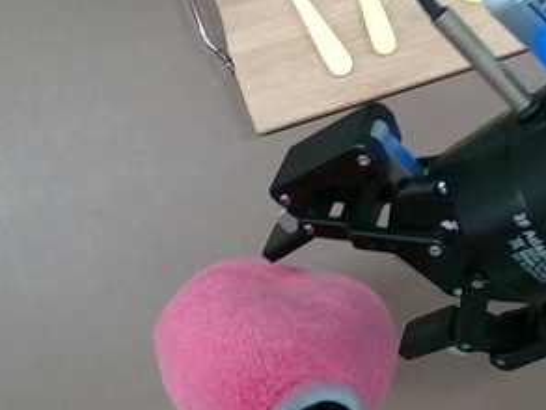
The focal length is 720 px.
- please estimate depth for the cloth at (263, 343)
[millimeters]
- 179 mm
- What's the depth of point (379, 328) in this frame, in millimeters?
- 204 mm
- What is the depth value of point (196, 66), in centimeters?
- 65.5 cm
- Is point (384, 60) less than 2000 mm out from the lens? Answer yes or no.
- yes
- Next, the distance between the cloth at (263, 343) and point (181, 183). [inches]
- 18.7 in
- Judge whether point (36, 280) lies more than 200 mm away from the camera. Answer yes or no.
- yes
